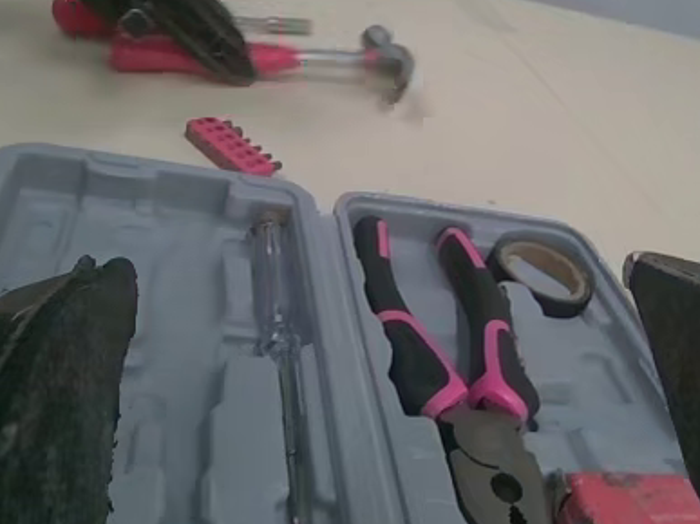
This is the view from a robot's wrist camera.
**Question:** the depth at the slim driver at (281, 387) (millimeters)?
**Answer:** 213 millimeters.

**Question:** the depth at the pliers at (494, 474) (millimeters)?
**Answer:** 208 millimeters.

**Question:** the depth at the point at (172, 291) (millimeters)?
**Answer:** 236 millimeters.

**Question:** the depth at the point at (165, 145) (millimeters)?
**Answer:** 319 millimeters.

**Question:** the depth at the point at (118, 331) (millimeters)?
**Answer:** 91 millimeters.

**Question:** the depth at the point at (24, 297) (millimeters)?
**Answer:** 75 millimeters.

